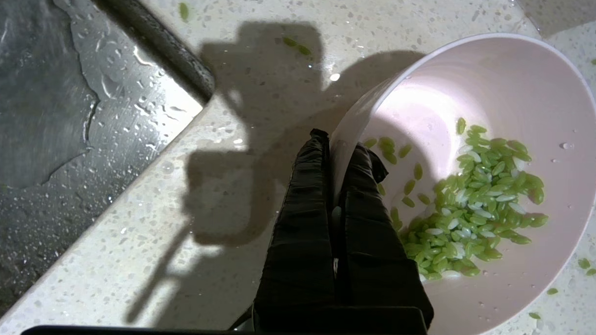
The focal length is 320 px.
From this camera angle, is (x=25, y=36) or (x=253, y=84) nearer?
(x=253, y=84)

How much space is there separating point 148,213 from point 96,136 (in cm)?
24.1

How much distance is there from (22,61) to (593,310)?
2.009 feet

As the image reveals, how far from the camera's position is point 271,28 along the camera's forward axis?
0.629 feet

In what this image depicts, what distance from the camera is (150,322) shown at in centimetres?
19.6

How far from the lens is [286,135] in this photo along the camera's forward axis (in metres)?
0.200

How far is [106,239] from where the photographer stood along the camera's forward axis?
0.613ft

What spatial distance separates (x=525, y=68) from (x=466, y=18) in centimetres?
9.4

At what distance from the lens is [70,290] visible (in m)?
0.186

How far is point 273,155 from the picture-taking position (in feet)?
0.656

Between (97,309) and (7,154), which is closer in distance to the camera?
(97,309)

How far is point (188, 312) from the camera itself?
0.201 metres

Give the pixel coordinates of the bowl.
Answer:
[478,89]

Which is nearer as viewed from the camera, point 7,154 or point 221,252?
point 221,252

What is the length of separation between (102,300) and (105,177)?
9.06 inches

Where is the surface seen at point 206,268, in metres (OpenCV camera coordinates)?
(-0.058, 0.064, 0.200)

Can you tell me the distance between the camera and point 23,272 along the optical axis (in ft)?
1.238

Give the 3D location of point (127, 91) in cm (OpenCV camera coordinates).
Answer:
(-19.5, -8.7, 36.3)
